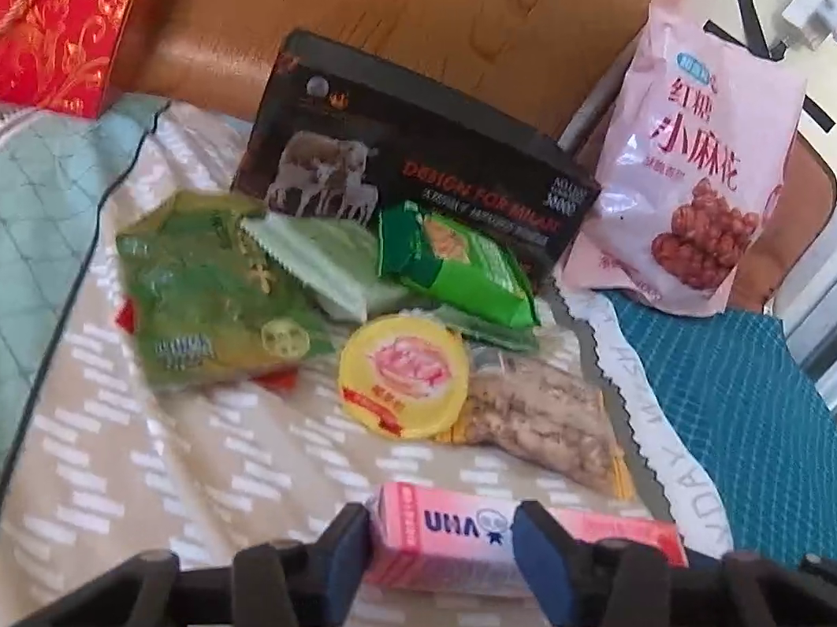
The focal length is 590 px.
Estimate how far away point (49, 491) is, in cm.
13.3
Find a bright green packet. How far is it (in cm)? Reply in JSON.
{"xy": [461, 265], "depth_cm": 25.7}
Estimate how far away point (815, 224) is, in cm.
62.0
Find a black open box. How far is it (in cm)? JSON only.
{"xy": [422, 171], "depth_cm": 30.2}
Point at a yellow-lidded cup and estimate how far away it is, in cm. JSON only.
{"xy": [403, 376], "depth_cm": 20.6}
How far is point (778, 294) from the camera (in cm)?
69.1
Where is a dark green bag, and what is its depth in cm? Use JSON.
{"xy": [209, 305], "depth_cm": 19.2}
